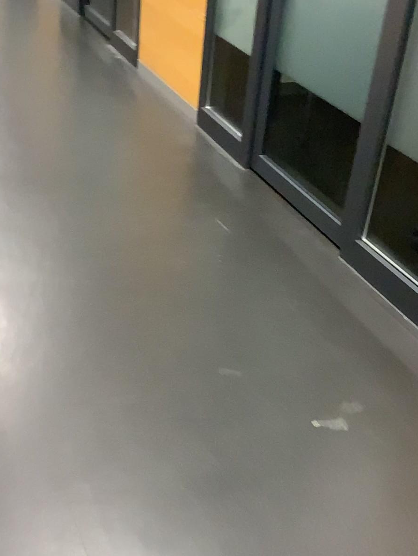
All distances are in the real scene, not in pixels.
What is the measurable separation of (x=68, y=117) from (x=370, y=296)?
82.5 inches

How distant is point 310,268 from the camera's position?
113 inches

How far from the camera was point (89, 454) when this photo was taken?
1916mm

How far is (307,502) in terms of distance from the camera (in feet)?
6.04

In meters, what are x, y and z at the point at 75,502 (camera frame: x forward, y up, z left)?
(1.77, -0.53, 0.31)

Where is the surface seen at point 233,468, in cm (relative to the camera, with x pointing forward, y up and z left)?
(192, -49, -6)

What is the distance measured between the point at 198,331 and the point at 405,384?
2.20 ft

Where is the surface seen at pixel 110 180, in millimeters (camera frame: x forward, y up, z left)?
(3376, 441, 446)

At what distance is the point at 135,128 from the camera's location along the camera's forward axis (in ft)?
13.1

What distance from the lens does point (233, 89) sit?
3.99m

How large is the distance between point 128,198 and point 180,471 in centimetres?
160

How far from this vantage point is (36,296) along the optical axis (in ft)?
8.20

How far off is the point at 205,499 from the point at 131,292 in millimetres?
946

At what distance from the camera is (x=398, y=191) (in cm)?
359

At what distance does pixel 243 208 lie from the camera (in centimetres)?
327

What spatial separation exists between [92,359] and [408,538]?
1.02 meters

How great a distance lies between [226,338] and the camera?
2415mm

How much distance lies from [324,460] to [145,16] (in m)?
3.26
